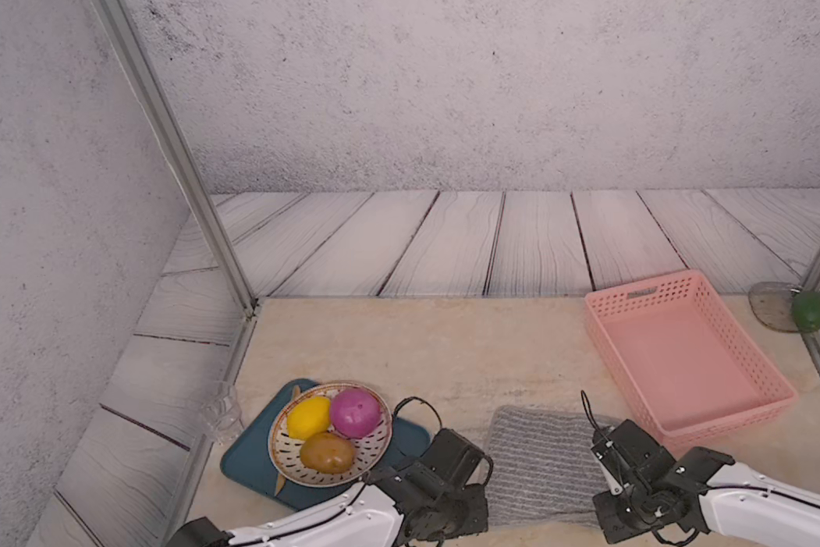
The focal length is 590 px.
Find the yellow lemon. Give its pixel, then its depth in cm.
(310, 416), 99.7 cm
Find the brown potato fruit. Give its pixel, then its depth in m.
(329, 452), 0.940 m
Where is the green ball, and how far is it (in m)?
(811, 310), 1.164 m
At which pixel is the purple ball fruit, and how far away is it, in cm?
(355, 411), 97.5 cm
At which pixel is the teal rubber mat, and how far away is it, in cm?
(250, 459), 99.1 cm
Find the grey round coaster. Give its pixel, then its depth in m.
(774, 303), 1.229 m
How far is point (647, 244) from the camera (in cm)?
117.0
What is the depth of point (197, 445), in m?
1.07
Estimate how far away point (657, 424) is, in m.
0.94
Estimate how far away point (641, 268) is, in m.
1.21
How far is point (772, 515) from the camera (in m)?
0.54
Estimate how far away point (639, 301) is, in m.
1.18
